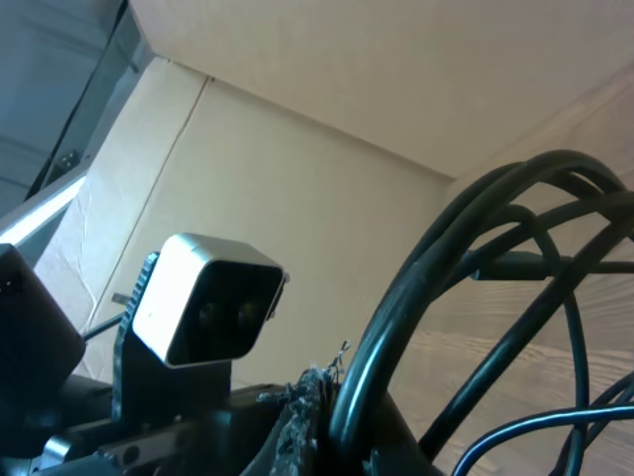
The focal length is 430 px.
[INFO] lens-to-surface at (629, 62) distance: 52 cm
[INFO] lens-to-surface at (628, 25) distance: 48 cm
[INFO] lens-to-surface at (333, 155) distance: 107 cm
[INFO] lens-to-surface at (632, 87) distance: 51 cm
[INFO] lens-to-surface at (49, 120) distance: 338 cm
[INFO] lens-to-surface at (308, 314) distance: 101 cm
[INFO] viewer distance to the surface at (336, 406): 7 cm
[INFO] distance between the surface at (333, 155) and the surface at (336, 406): 103 cm
